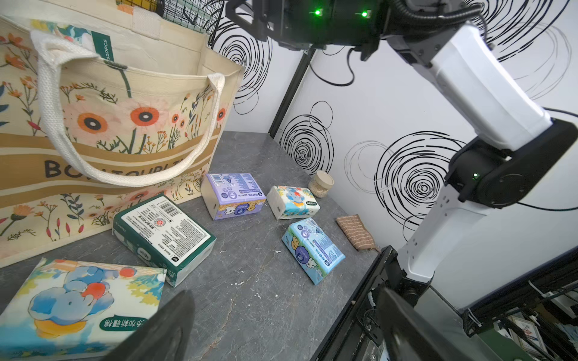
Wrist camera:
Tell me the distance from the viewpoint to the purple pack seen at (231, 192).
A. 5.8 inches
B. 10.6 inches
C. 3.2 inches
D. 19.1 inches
D
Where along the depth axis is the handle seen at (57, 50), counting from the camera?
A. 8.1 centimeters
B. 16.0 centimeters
B
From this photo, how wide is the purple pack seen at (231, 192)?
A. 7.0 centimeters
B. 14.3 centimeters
B
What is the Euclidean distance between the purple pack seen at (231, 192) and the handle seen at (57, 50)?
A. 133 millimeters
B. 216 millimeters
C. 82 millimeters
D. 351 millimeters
D
